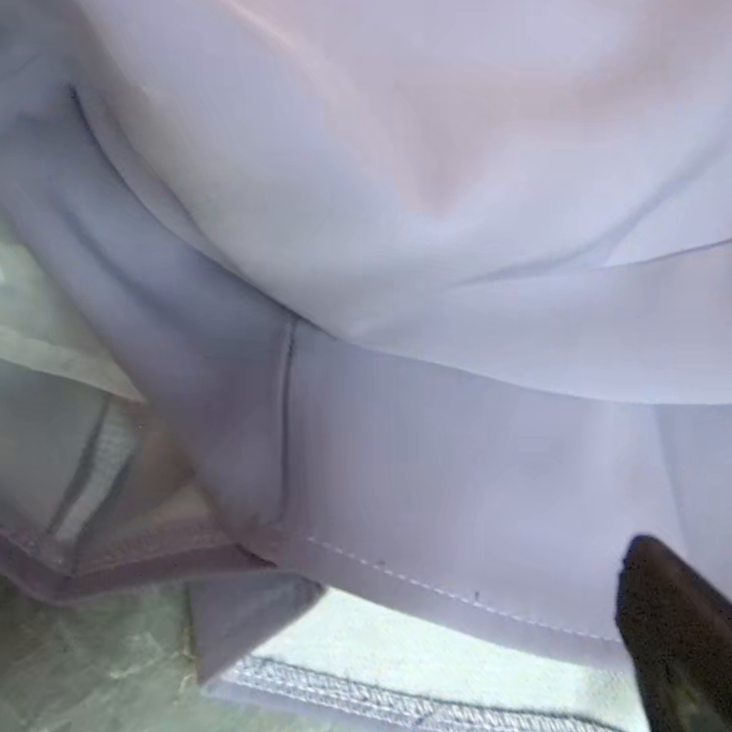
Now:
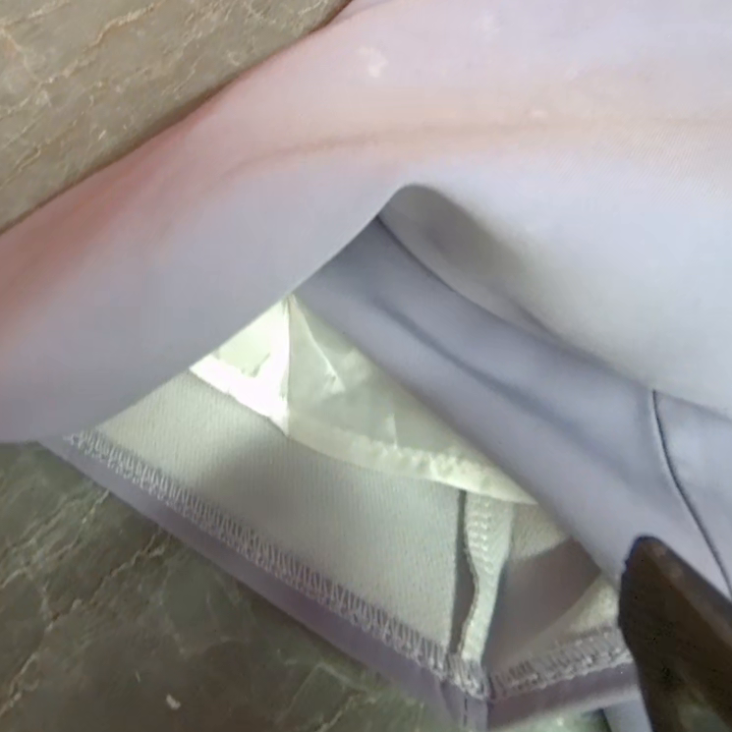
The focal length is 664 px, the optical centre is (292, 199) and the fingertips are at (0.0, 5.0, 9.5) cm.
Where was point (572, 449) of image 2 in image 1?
[199, 366]
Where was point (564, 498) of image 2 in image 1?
[181, 408]
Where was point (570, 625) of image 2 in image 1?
[157, 515]
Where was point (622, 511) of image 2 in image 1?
[225, 420]
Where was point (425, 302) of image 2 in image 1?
[99, 209]
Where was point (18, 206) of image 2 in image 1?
out of view
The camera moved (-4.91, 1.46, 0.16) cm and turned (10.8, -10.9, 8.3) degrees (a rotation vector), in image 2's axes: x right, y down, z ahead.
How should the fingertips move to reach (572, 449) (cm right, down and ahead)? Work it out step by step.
In image 1: (199, 366)
Lens distortion: small
Corrected for the turn = (199, 366) rotated by (-10.8, 10.9, -8.3) degrees = (360, 509)
Disparity in x = 360 − 572 = -212 px
Pixels from centre = 360 − 292 = 68 px
Depth = (focal length × move right − pixels from centre × move ahead) ÷ disparity = (664 × (-4.91) − 68 × 0.16) ÷ (-212) = (-3260.24 − 10.88) ÷ (-212) = -3271.12 ÷ (-212) = 15.4 cm
Right of the camera ≈ 6.5 cm
Down from the camera ≈ 5.4 cm
Offset = (right, down, depth) − fingertips = (6.5, 5.4, 15.4) − (0.0, 5.0, 9.5) = (6.5, 0.4, 5.9) cm
Between the fingers? no
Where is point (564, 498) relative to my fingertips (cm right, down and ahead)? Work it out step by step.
In image 1: (181, 408)
Lens distortion: small
Corrected for the turn = (181, 408) rotated by (-10.8, 10.9, -8.3) degrees = (347, 559)
Disparity in x = 347 − 564 = -217 px
Pixels from centre = 347 − 292 = 55 px
Depth = (focal length × move right − pixels from centre × move ahead) ÷ disparity = (664 × (-4.91) − 55 × 0.16) ÷ (-217) = (-3260.24 − 8.8) ÷ (-217) = -3269.04 ÷ (-217) = 15.1 cm
Right of the camera ≈ 6.2 cm
Down from the camera ≈ 6.4 cm
Offset = (right, down, depth) − fingertips = (6.2, 6.4, 15.1) − (0.0, 5.0, 9.5) = (6.2, 1.4, 5.6) cm
Between the fingers? no
